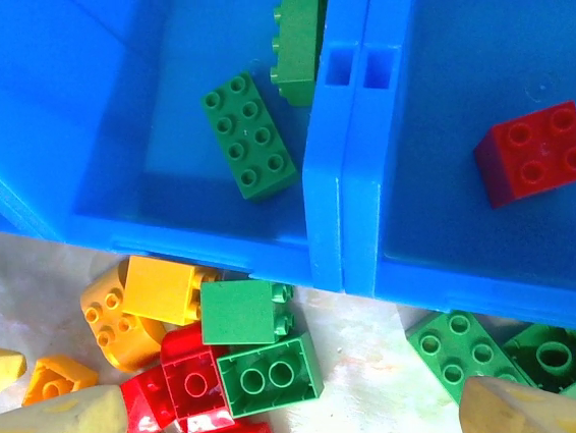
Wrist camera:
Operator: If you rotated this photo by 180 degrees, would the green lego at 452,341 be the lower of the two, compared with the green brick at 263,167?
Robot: No
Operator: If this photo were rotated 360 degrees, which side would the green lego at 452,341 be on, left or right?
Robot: Right
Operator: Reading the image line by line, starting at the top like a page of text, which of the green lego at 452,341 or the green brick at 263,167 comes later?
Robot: The green lego
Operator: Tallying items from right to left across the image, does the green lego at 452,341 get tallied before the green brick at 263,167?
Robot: Yes
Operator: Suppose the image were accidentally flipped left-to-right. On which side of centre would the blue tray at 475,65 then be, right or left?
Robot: Left
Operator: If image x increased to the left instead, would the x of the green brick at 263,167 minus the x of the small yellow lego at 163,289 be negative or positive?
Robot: Negative
